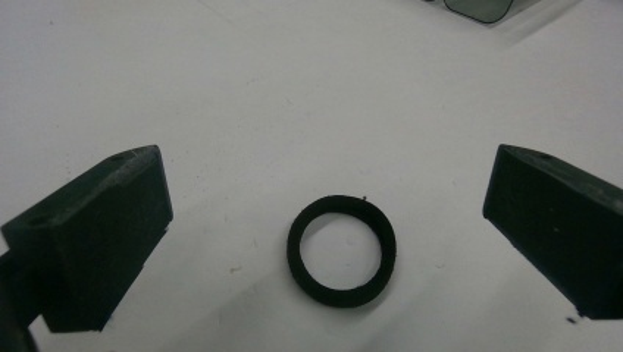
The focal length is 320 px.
(1) What's the difference between how far the point at [516, 131] is and how far the point at [376, 188] is from the camera? I need it in metres.
Solution: Estimated 0.032 m.
(2) I want to know how far the point at [284, 338] is from the camera. I need it in metres.
Solution: 0.106 m, roughly.
(3) Is it more than 0.1 m from the camera to the point at [127, 197]?
Solution: no
(4) Which one is less deep in the scene, the point at [290, 156] or the point at [404, 292]?
Solution: The nearer one is the point at [404, 292].
(5) what depth is the point at [572, 40] at
I need it in metres.
Solution: Approximately 0.263 m.
(6) How much distance lies between the point at [572, 40] and the point at [284, 338], point to point? I need it in metres.
Solution: They're about 0.322 m apart.
(7) Next, the distance between the point at [290, 156] and the point at [404, 292]. I need it in metres.
Solution: Straight line: 0.083 m.
